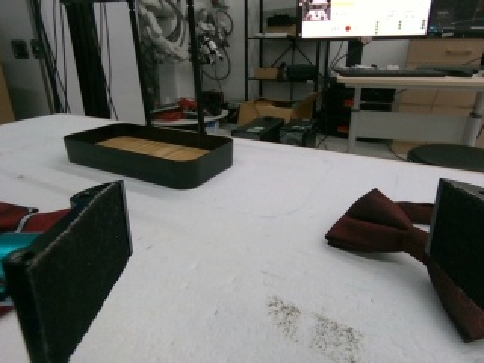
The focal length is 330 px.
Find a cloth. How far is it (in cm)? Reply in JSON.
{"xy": [374, 229], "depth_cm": 21.7}
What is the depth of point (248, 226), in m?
0.258
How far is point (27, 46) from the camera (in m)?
1.946
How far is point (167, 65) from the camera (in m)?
3.111
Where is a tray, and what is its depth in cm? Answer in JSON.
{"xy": [133, 155], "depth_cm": 33.8}
